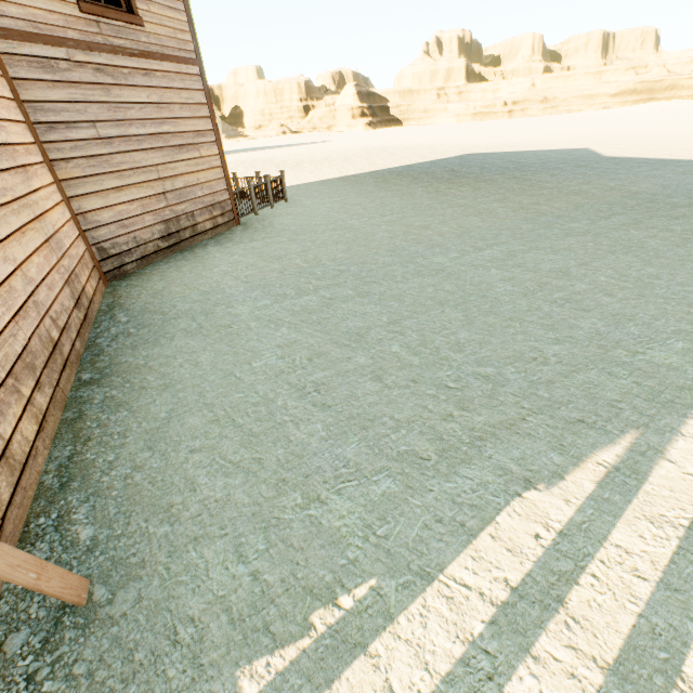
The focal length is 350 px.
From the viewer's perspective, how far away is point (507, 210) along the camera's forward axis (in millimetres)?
9227

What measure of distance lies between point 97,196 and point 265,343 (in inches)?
189

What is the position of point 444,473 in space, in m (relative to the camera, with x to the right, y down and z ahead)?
(0.75, 0.97, 2.64)

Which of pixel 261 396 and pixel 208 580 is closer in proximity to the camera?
pixel 208 580

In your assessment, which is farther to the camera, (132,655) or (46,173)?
(46,173)

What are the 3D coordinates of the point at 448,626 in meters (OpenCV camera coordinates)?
(0.55, 1.50, 1.86)

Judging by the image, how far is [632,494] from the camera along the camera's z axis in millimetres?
2398

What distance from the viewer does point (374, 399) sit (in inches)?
134

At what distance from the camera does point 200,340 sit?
15.1 ft

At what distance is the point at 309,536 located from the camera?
91.0 inches

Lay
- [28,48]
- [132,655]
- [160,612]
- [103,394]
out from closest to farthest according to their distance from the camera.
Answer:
[132,655] → [160,612] → [103,394] → [28,48]

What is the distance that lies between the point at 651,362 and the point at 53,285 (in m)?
6.89

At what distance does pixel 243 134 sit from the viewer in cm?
7838

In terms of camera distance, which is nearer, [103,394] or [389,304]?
[103,394]

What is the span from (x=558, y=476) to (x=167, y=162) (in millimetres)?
8946

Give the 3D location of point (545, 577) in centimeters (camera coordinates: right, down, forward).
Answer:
(115, 134, 201)

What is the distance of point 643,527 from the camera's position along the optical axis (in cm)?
221

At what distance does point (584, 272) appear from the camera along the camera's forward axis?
555 cm

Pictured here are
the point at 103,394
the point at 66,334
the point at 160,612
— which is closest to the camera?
the point at 160,612

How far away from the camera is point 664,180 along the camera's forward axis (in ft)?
36.2

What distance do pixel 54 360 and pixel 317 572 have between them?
142 inches

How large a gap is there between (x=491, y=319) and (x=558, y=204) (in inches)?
283

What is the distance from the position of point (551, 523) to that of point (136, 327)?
213 inches
